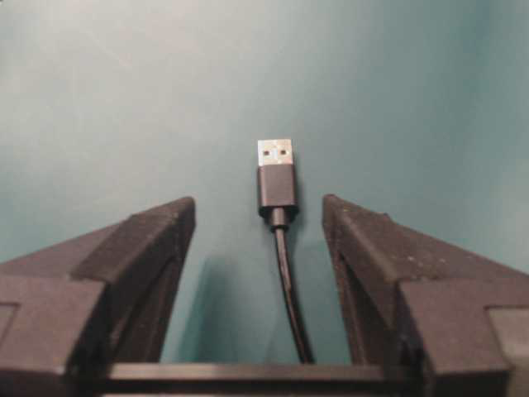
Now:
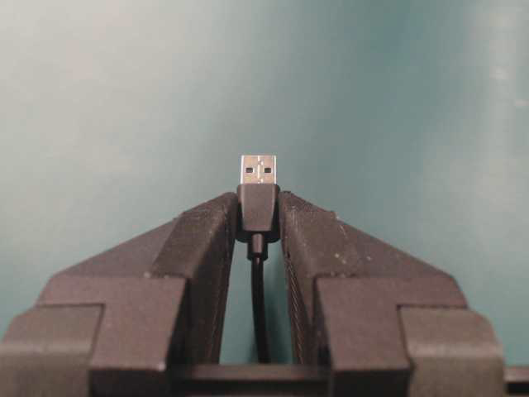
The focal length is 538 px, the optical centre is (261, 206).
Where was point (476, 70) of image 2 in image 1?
out of view
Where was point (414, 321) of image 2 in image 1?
on the gripper
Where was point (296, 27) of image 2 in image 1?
[400, 17]
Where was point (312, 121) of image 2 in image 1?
[417, 106]
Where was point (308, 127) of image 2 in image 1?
[413, 112]
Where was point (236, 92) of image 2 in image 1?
[339, 76]
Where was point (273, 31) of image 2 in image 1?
[376, 19]
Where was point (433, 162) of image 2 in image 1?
out of view
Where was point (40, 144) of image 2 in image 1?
[145, 116]
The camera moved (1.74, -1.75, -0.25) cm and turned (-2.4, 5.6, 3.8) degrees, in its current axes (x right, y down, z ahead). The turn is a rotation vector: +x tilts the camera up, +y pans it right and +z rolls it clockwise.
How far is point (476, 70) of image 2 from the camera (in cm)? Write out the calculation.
Match in image 1: out of view, so can't triangulate
Depth ≈ 23.5 cm
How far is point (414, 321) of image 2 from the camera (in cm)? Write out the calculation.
Match in image 1: it moves with the camera, so can't triangulate
Depth ≈ 7.7 cm
